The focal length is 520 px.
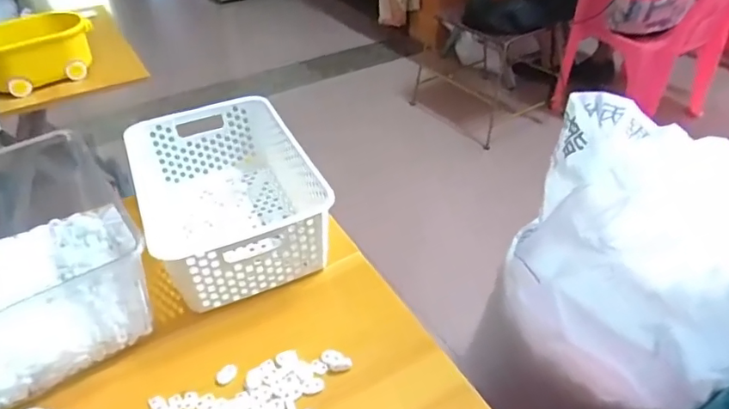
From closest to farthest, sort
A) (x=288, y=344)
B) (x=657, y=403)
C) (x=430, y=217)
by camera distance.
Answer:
(x=288, y=344) → (x=657, y=403) → (x=430, y=217)

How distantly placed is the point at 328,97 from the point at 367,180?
0.385 meters

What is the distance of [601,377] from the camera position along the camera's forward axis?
706 mm

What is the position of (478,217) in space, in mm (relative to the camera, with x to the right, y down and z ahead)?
(405, 47, 1866)

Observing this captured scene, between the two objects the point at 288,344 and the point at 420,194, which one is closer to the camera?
the point at 288,344

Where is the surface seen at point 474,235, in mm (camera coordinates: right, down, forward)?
(399, 114, 1911)

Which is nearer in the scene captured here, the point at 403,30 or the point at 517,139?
the point at 517,139

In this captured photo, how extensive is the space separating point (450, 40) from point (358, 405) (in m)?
1.938

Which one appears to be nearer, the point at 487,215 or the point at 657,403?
the point at 657,403

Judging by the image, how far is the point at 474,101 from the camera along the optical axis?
172.1 cm

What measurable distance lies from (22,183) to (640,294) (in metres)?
1.367

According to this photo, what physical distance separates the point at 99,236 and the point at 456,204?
1.430 m

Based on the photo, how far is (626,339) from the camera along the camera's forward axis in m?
0.622

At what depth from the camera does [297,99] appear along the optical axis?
2269mm

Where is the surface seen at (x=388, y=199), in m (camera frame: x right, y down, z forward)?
(0.099, -0.020, 2.195)

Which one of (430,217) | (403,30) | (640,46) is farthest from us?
(403,30)

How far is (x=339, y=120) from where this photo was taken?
221.4cm

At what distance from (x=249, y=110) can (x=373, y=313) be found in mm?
382

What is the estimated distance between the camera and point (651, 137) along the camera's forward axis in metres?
0.680

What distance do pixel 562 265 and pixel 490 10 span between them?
1.357 meters

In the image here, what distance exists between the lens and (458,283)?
202.4 cm

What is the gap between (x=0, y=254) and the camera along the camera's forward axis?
0.663 metres

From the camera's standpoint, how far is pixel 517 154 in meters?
1.705
